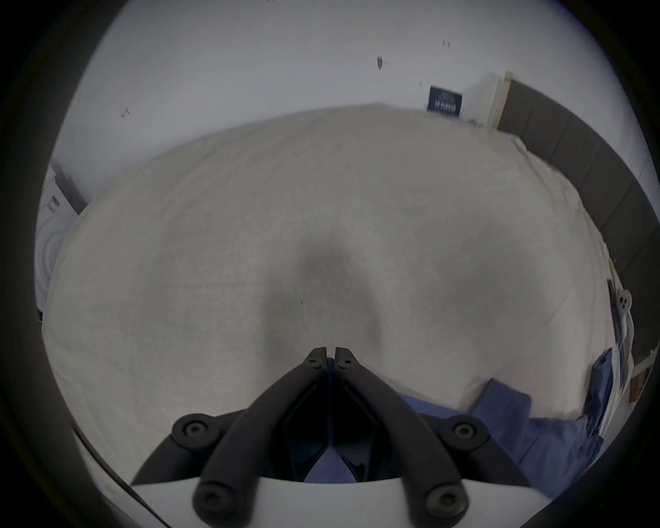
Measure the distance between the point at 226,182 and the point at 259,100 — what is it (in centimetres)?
49.3

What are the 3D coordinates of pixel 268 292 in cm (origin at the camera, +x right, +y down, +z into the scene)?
(-5.4, 2.4, 16.2)

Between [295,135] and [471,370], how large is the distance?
472 mm

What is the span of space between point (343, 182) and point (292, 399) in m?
0.24

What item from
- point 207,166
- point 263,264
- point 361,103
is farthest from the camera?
point 361,103

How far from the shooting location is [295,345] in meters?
0.14

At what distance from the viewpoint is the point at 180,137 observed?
49.5 cm

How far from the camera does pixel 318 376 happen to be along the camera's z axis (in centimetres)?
8.2

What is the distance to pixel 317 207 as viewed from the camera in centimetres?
21.6

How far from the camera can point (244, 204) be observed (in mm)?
228

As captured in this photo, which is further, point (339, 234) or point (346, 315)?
point (339, 234)

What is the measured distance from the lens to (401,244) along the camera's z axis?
7.31 inches

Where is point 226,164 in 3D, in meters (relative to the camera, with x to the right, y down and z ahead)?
(-0.196, -0.187, 0.301)

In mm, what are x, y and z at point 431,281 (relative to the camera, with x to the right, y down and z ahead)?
(92, 16, 163)

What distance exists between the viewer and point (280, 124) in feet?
1.36

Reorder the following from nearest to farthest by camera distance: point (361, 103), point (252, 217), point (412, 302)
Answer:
point (412, 302) < point (252, 217) < point (361, 103)

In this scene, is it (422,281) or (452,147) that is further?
(452,147)

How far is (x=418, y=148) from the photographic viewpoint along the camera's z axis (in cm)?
31.1

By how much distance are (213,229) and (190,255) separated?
4.2 cm

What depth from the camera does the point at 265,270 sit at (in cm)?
17.4

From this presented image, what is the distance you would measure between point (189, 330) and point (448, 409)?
229 millimetres

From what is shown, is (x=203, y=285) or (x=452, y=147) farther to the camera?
(x=452, y=147)

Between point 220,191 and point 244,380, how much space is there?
0.26 m
